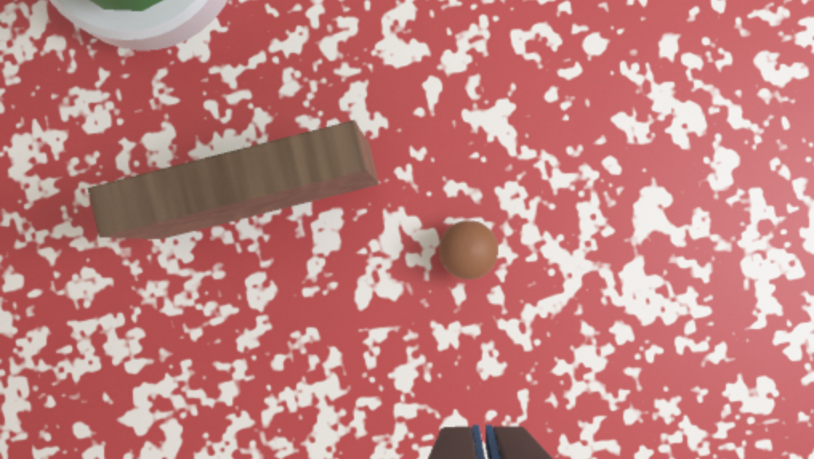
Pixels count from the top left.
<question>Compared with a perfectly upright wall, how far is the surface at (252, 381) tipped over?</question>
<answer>90°.</answer>
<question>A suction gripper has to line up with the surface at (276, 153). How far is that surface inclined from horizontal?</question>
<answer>0°.</answer>
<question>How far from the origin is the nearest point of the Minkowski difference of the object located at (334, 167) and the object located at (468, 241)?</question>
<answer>37 mm.</answer>
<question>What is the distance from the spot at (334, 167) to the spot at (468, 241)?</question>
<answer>70 mm.</answer>
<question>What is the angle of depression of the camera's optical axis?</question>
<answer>88°.</answer>
